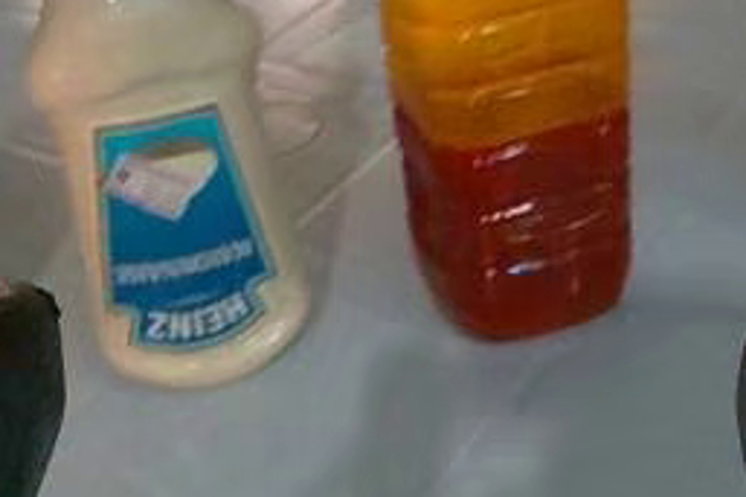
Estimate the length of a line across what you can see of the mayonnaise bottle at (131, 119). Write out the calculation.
True span ≈ 4.9 cm
Edges: (58, 134), (252, 97)
Apparent span = √((252 − 58)² + (134 − 97)²) = 197 px
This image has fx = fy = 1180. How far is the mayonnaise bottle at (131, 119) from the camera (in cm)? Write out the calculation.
Distance from the camera = focal length × true span / apparent span = 1180 × 4.9 / 197 = 29.4 cm
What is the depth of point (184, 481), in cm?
29.9
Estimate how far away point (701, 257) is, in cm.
34.0
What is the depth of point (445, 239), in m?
0.312
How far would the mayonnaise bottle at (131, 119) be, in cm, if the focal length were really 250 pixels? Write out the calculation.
Distance from the camera = focal length × true span / apparent span = 250 × 4.9 / 197 = 6.2 cm
